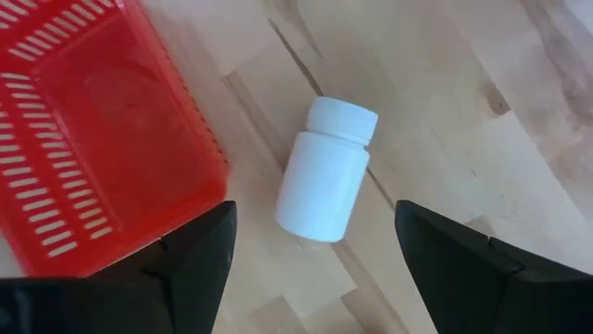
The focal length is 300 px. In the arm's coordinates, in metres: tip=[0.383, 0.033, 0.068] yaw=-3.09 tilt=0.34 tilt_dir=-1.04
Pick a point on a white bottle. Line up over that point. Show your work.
White bottle: at (328, 161)
Where the gripper would land: (329, 199)
Error right in the image ~ -0.001 m
Error up in the image ~ 0.018 m
Image right, in the arm's axes = (cos(yaw), sin(yaw)) = (cos(-3.09), sin(-3.09)) = (-0.999, -0.052)
Image up, in the arm's axes = (-sin(yaw), cos(yaw)) = (0.052, -0.999)
Move = error right * image right + error up * image up = -0.001 * (-0.999, -0.052) + 0.018 * (0.052, -0.999) = (0.002, -0.018) m
Goal = tip + move = (0.383, 0.033) + (0.002, -0.018) = (0.385, 0.015) m
Distance to move = sqrt(0.002**2 + (-0.018)**2) = 0.018 m
Lined up to begin with (within 0.02 m)? 0.018 < 0.02, so yes
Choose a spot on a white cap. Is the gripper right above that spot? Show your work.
White cap: at (340, 119)
Where the gripper would land: (329, 199)
Error right in the image ~ 0.005 m
Error up in the image ~ 0.039 m
Image right, in the arm's axes = (cos(yaw), sin(yaw)) = (cos(-3.09), sin(-3.09)) = (-0.999, -0.052)
Image up, in the arm's axes = (-sin(yaw), cos(yaw)) = (0.052, -0.999)
Move = error right * image right + error up * image up = 0.005 * (-0.999, -0.052) + 0.039 * (0.052, -0.999) = (-0.003, -0.039) m
Goal = tip + move = (0.383, 0.033) + (-0.003, -0.039) = (0.380, -0.006) m
Distance to move = sqrt((-0.003)**2 + (-0.039)**2) = 0.039 m
Lined up (within 0.02 m)? 0.039 >= 0.02, so no
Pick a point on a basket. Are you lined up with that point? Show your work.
Basket: at (114, 170)
Where the gripper would land: (329, 199)
Error right in the image ~ -0.146 m
Error up in the image ~ 0.010 m
Image right, in the arm's axes = (cos(yaw), sin(yaw)) = (cos(-3.09), sin(-3.09)) = (-0.999, -0.052)
Image up, in the arm's axes = (-sin(yaw), cos(yaw)) = (0.052, -0.999)
Move = error right * image right + error up * image up = -0.146 * (-0.999, -0.052) + 0.010 * (0.052, -0.999) = (0.146, -0.002) m
Goal = tip + move = (0.383, 0.033) + (0.146, -0.002) = (0.529, 0.031) m
Distance to move = sqrt(0.146**2 + (-0.002)**2) = 0.146 m
Lined up (within 0.02 m)? 0.146 >= 0.02, so no
